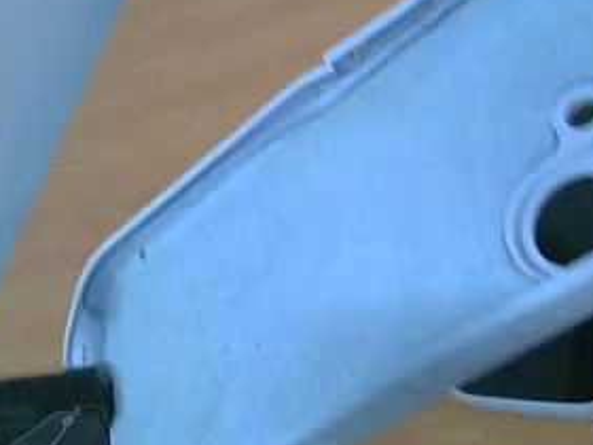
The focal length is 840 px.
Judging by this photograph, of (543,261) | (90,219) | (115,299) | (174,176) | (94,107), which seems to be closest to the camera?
(543,261)

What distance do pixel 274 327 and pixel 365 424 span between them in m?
0.030

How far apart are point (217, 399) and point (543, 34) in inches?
3.73

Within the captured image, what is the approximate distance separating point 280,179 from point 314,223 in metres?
0.016

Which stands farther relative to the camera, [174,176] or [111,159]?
[111,159]

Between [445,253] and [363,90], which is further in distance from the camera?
[363,90]

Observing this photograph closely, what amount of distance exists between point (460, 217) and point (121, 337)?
0.302ft

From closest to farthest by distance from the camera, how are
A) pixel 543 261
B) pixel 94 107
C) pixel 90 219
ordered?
pixel 543 261 → pixel 90 219 → pixel 94 107

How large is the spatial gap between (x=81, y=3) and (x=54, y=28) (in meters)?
0.043

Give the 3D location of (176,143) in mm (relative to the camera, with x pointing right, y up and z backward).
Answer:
(-80, 54, -569)

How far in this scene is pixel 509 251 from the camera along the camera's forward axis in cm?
13.3

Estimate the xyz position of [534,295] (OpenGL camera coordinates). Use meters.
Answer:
(0.037, -0.011, -0.127)

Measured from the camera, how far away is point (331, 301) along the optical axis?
0.158 m

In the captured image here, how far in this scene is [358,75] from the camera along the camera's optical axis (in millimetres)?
172

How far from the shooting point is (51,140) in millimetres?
783

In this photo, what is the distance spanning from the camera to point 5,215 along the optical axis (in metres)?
0.745

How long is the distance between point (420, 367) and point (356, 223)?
1.33 inches

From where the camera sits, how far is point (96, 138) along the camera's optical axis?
0.661 metres

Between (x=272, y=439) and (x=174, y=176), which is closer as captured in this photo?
(x=272, y=439)

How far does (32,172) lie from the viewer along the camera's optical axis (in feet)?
2.519

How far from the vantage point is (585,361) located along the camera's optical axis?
0.277 meters

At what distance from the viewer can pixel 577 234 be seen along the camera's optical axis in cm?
12.8

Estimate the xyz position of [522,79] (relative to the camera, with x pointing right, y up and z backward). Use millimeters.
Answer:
(40, 25, -144)
